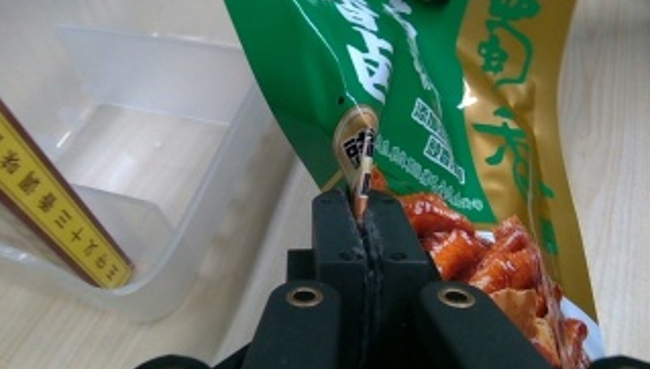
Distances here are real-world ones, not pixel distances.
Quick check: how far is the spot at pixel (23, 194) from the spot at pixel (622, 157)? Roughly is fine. About 30 centimeters.
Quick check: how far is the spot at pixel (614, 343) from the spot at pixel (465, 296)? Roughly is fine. About 18 centimeters.
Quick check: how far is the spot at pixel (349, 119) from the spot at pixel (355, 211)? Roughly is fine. About 2 centimeters.
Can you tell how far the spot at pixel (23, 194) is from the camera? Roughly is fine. About 15 centimeters.
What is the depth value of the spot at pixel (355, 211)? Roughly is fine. About 10 centimeters.
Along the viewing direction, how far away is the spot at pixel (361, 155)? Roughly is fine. About 10 centimeters.
